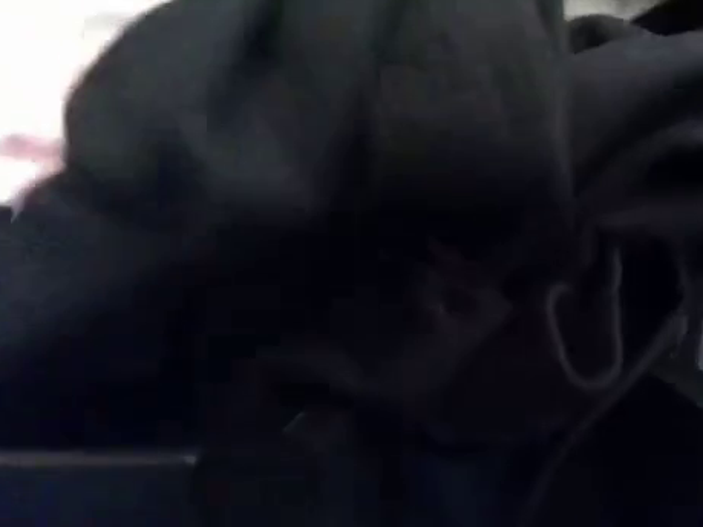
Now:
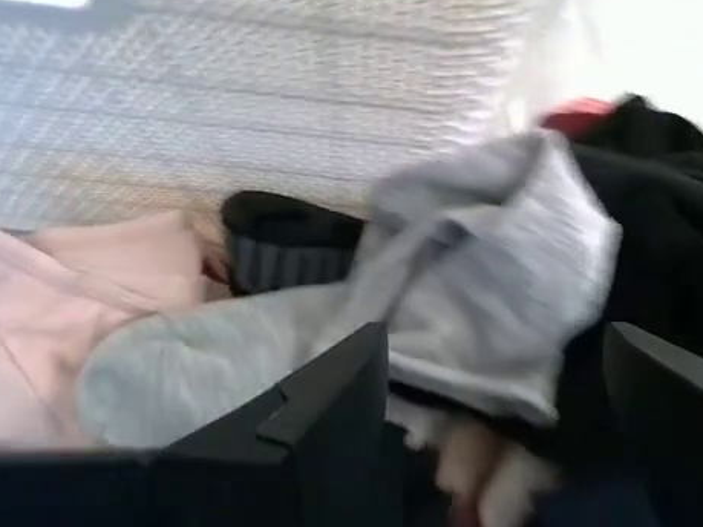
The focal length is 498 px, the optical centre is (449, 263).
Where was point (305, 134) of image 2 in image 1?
out of view
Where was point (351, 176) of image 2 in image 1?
out of view
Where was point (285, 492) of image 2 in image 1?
on the gripper
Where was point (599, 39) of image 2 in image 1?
out of view
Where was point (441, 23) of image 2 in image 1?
out of view
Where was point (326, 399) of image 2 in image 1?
on the gripper
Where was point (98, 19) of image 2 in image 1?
out of view
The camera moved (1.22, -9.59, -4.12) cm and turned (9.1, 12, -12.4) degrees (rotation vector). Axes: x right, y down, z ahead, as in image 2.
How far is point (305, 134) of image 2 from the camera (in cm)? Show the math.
Match in image 1: out of view, so can't triangulate
Depth ≈ 17.6 cm
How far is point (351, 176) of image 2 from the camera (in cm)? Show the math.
Match in image 1: out of view, so can't triangulate
Depth ≈ 20.3 cm
